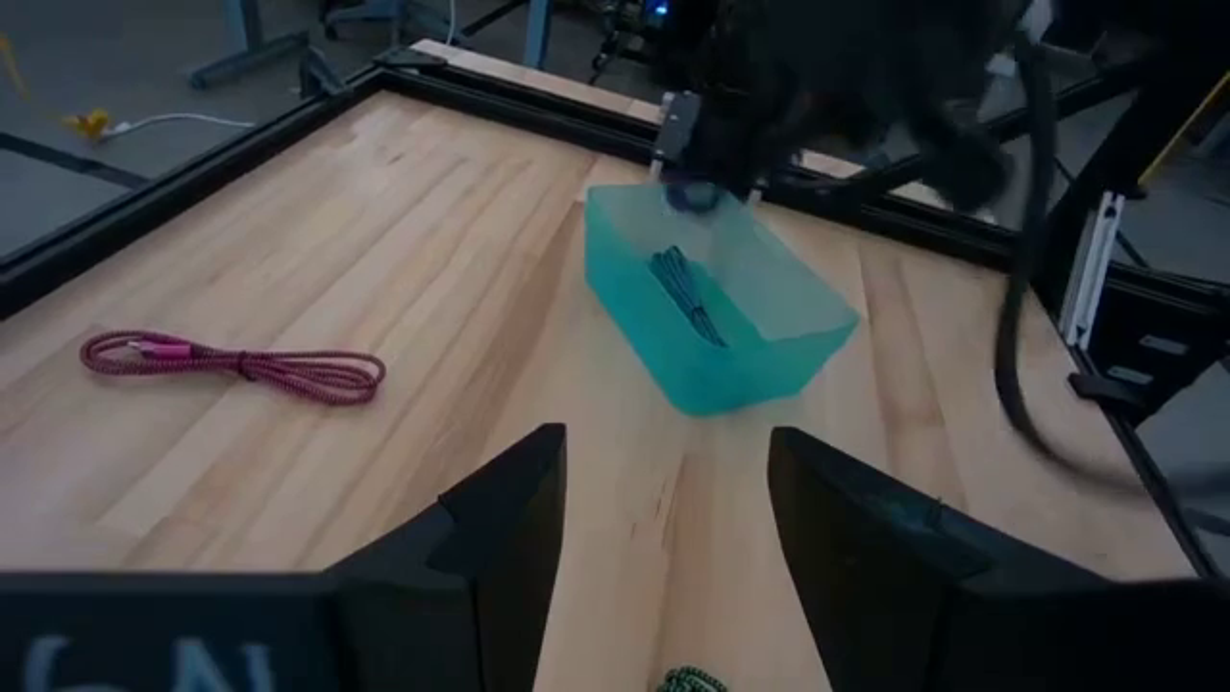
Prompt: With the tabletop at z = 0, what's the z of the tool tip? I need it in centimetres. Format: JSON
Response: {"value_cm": 20.0}

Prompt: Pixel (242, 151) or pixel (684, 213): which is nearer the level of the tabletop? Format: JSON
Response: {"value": "pixel (242, 151)"}

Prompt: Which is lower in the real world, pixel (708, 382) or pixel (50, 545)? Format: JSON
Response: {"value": "pixel (50, 545)"}

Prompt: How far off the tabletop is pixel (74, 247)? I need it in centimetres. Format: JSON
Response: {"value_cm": 1.6}

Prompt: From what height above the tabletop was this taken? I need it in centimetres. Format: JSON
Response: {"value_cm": 28.4}

